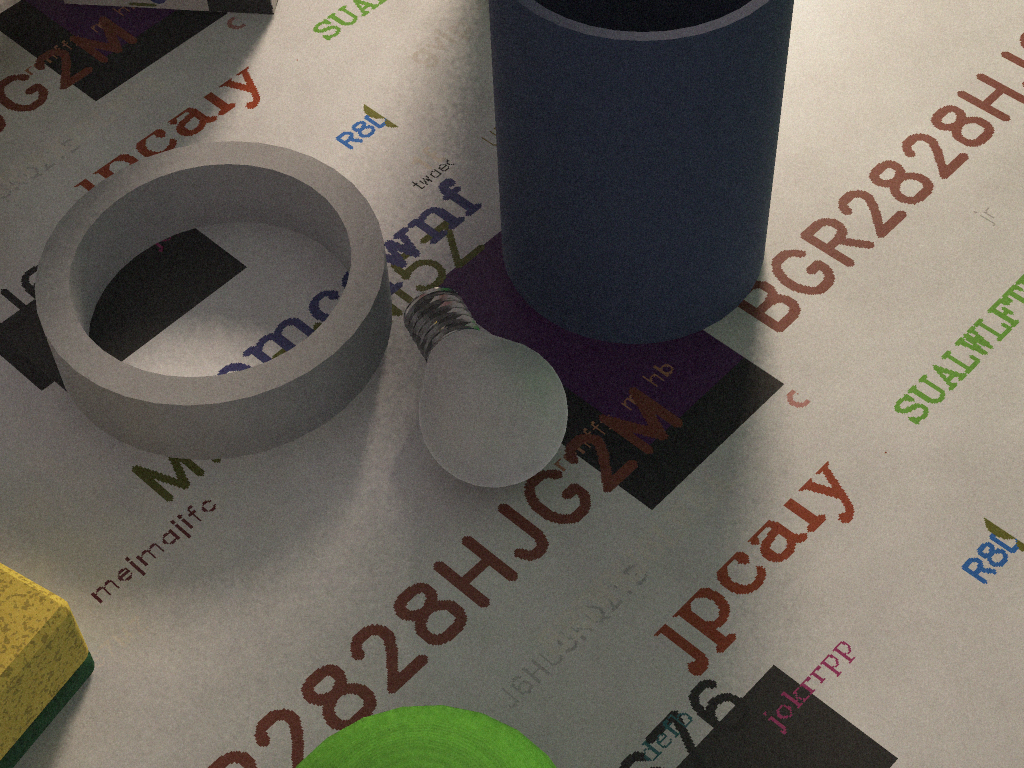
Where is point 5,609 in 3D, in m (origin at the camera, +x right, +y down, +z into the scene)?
(-0.117, 0.052, 0.414)

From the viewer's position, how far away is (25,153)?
54.6cm

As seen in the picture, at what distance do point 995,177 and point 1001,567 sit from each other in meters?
0.135

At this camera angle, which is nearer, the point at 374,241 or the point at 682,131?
the point at 682,131

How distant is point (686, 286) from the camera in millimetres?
477

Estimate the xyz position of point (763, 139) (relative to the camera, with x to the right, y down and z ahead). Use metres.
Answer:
(0.063, -0.062, 0.454)

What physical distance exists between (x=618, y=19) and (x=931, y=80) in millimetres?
115

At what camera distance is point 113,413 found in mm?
468

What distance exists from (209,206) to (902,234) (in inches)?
7.85

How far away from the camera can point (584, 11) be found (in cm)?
49.0

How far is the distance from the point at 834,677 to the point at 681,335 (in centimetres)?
10.9

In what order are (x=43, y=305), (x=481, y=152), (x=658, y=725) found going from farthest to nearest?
(x=481, y=152)
(x=43, y=305)
(x=658, y=725)

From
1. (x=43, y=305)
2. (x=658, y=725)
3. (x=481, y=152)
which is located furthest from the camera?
(x=481, y=152)

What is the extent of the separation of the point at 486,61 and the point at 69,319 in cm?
16.5

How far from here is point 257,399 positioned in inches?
18.04

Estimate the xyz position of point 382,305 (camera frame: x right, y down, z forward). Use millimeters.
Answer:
(-35, -21, 483)

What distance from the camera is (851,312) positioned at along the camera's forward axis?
19.60 inches

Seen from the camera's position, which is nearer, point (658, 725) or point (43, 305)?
point (658, 725)

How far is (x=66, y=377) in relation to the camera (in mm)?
476

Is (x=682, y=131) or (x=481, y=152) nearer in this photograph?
(x=682, y=131)

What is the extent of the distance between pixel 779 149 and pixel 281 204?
0.488ft

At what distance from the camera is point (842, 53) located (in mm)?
561

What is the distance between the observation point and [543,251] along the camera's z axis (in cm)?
47.8
